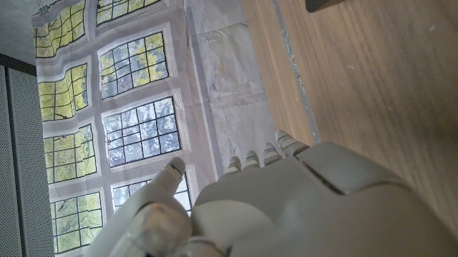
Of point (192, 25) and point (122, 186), point (192, 25) is lower.
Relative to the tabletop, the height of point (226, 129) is 14.9 cm.
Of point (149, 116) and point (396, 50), point (396, 50) is lower.
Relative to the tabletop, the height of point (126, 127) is 49.2 cm.
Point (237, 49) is 5.1 cm above the tabletop.
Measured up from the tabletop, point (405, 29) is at 0.0 cm.
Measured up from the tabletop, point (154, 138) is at 39.0 cm.
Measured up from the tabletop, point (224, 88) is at 12.4 cm.
